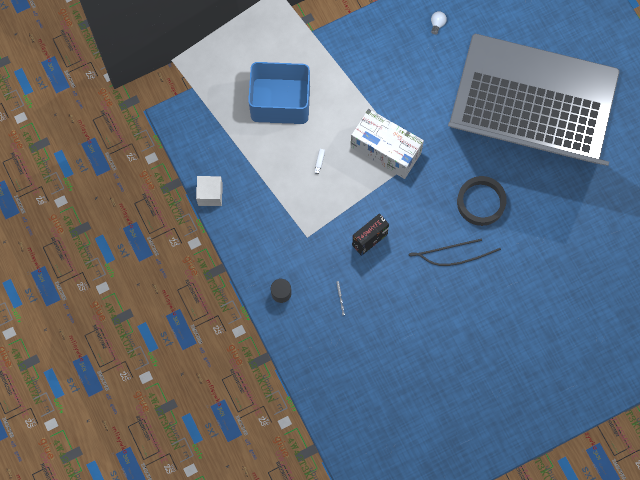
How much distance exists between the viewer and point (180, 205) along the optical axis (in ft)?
11.584

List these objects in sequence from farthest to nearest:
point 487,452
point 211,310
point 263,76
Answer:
point 211,310
point 263,76
point 487,452

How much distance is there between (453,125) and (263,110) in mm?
392

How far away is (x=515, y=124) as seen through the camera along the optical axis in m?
2.878

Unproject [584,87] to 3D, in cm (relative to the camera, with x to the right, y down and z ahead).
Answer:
(53.9, -31.1, 290.0)

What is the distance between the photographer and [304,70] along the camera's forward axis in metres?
2.863

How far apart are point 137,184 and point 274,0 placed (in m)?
0.771

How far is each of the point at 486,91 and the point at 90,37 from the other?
1218 millimetres

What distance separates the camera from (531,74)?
290.9 cm

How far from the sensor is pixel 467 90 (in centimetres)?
290.0

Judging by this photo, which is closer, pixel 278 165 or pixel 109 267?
pixel 278 165

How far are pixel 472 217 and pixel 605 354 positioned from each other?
37.1cm

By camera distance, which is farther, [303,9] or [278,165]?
[303,9]

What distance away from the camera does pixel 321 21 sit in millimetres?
3665

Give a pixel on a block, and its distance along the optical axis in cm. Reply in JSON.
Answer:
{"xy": [209, 191], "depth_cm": 280.6}

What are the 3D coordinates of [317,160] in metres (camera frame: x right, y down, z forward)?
(-0.005, -0.160, 2.861)

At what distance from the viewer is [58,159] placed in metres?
3.565

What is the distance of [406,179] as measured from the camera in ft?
9.385
